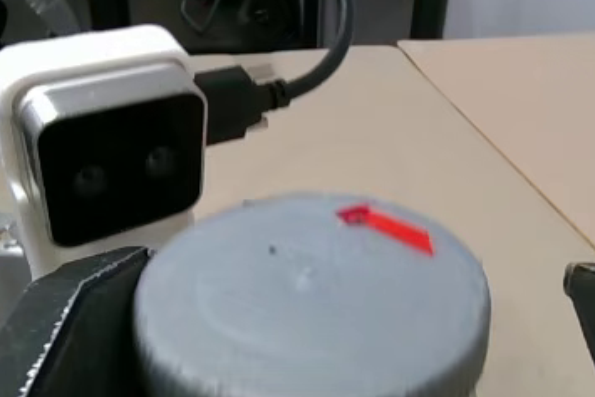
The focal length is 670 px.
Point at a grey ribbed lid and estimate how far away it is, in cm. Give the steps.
Pixel: (300, 337)
Edges: (134, 328), (488, 328)
Size in the image = 488 - 134 = 354 px
True size ~ 4.5 cm
Depth = focal length * true size / size in the image = 670 * 4.5 / 354 = 8.5 cm
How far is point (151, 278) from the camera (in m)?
0.09
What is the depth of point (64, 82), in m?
0.14
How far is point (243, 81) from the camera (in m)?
0.20
